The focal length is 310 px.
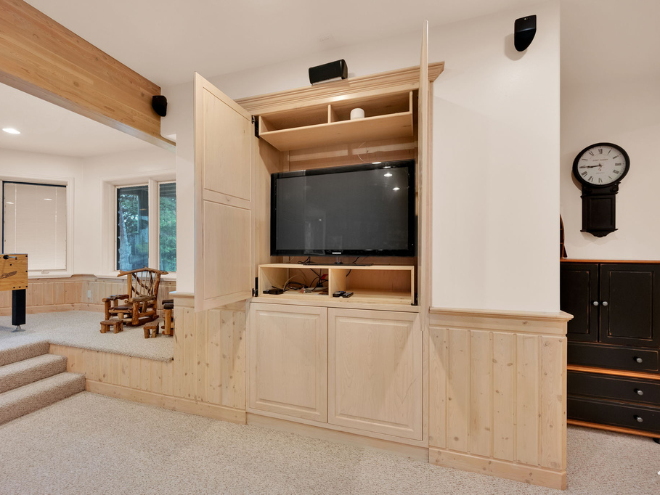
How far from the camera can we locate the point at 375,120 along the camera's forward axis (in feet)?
6.57

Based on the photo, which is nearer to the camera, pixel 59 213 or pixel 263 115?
pixel 263 115

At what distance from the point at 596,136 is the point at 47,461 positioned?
4515mm

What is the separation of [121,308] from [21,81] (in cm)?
261

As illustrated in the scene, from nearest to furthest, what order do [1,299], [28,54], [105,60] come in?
1. [28,54]
2. [105,60]
3. [1,299]

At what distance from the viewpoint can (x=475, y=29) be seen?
1882 mm

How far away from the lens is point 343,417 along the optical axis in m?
2.02

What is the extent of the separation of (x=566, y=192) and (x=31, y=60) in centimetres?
389

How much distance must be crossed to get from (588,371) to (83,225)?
6.02 metres

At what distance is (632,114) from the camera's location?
259 cm

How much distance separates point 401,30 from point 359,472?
2.67m

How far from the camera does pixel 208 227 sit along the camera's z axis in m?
1.79

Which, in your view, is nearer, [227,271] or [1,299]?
[227,271]

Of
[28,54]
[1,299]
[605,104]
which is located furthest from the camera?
[1,299]

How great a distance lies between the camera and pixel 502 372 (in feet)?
5.85

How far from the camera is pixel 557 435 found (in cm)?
171

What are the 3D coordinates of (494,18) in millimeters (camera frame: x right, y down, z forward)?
(945, -1324, 1854)

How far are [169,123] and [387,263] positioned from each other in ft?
6.99

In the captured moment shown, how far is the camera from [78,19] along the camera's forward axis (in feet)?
6.04

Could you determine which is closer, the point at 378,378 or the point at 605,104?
the point at 378,378

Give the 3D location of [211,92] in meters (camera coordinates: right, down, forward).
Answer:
(-0.70, -0.92, 1.83)

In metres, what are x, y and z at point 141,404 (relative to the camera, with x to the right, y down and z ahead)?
(-1.55, 1.29, 2.52)

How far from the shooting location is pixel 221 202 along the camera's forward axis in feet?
6.25
